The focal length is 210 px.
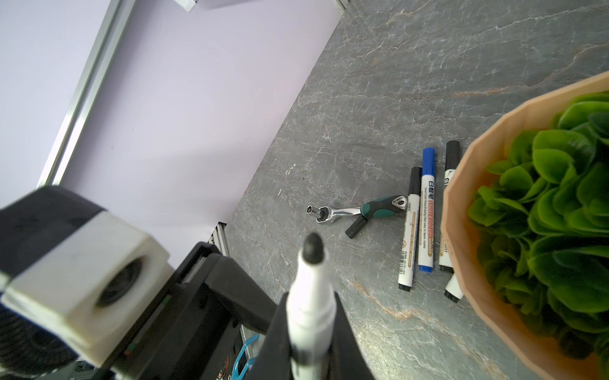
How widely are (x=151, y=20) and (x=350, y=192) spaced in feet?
1.700

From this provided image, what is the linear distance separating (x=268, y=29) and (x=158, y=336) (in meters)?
0.608

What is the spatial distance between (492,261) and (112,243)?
19.7cm

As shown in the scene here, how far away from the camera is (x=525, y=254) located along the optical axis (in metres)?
0.111

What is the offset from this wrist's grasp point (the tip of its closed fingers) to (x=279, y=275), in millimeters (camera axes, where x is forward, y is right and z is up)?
(314, -53, -116)

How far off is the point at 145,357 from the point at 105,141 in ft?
1.834

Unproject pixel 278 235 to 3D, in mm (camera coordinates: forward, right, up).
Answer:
(451, -63, -104)

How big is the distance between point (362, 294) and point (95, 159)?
62.3 centimetres

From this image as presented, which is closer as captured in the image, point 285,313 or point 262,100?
point 285,313

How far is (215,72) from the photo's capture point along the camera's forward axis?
0.521m

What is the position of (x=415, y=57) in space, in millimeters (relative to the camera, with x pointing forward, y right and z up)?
(342, 171, 188)

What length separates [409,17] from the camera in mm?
381

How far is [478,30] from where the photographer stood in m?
0.281

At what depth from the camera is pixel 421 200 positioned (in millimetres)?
255

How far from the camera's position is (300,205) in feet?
1.417

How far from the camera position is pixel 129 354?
0.110 m

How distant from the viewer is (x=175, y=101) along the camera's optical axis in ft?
1.672

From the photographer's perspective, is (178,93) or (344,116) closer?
(344,116)

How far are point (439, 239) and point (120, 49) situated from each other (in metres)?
0.645

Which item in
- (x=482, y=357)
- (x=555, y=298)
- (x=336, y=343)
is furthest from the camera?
(x=482, y=357)

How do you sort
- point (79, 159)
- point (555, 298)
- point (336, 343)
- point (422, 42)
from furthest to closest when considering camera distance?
point (79, 159) → point (422, 42) → point (555, 298) → point (336, 343)

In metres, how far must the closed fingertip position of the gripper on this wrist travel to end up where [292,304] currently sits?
0.045

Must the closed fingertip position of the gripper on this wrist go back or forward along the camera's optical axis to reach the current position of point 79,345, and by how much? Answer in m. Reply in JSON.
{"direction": "back", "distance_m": 0.025}

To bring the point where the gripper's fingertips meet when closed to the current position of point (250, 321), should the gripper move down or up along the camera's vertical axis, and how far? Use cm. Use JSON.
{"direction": "down", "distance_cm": 2.7}

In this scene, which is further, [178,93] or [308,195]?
[178,93]

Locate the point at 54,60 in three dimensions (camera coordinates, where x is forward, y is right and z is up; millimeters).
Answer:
(400, -475, 215)

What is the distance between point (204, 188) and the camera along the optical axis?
621 millimetres
